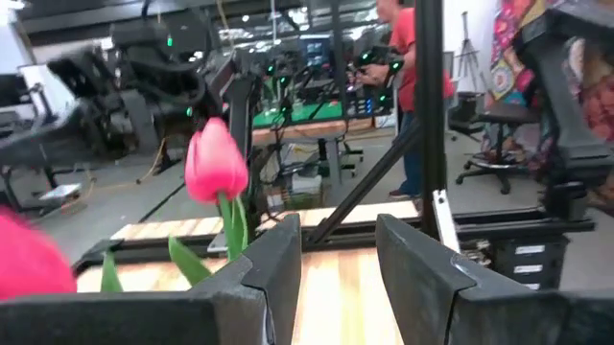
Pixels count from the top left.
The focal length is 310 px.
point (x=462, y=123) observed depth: 3.77 m
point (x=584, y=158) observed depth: 0.48 m
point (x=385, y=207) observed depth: 0.73 m
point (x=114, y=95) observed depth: 0.30 m
